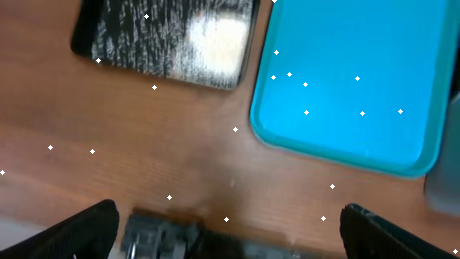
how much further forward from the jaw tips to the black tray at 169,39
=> Roughly 33.9 cm
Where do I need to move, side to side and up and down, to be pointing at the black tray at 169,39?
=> Left by 10.2 cm, up by 3.7 cm
